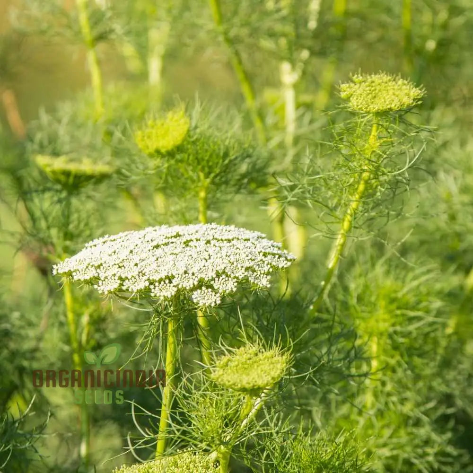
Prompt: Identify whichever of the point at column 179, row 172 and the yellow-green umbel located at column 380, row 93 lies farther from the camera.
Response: point at column 179, row 172

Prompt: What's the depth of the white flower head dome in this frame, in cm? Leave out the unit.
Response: 51.5

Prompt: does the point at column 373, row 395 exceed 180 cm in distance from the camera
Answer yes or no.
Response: No

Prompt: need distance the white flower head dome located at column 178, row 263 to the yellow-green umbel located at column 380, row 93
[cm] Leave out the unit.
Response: 14.9

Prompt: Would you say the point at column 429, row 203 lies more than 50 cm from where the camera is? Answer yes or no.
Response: Yes

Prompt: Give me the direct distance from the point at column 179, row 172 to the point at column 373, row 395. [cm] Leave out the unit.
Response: 21.6

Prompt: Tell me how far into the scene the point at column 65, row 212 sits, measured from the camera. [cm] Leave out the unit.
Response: 72.1

